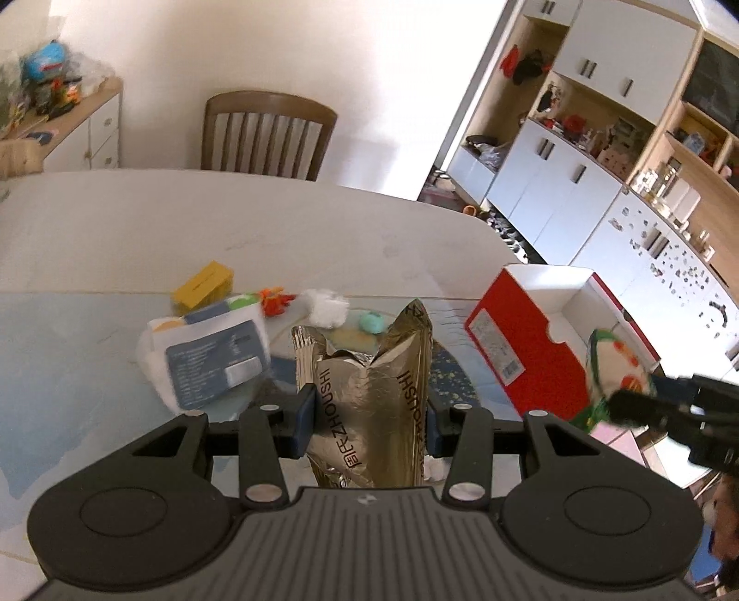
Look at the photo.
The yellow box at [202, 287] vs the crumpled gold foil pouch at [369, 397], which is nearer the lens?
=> The crumpled gold foil pouch is the nearer one.
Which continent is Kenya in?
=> Kenya is in Africa.
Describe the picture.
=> A black gripper holds a shiny gold-brown packet over a table with other packets, small items and an open box, with a chair and cabinets in the background.
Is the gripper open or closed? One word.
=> Closed
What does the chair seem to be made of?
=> The chair seems to be made of wood.
